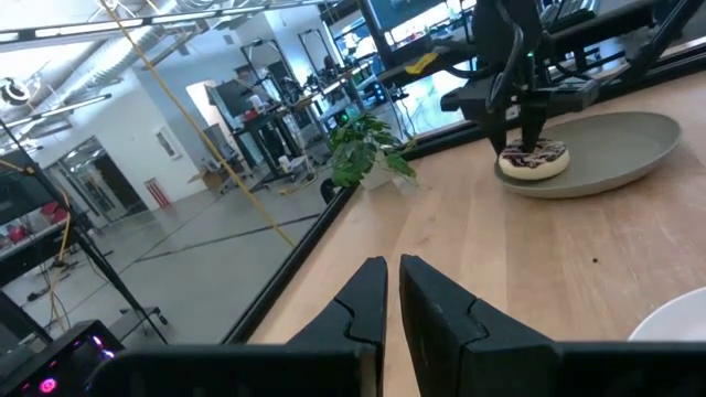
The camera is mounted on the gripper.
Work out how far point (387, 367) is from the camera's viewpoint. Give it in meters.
It's 0.31 meters away.
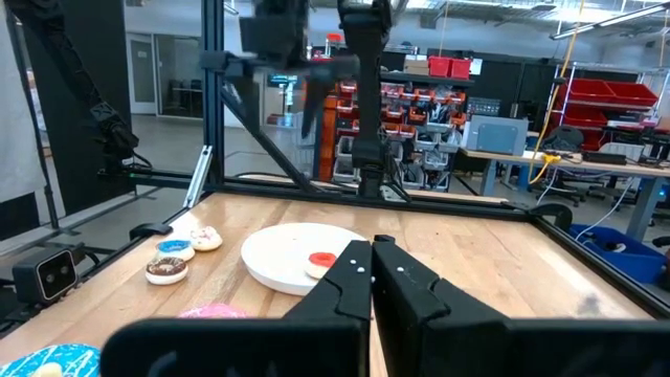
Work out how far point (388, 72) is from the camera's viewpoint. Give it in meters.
It's 2.31 meters away.
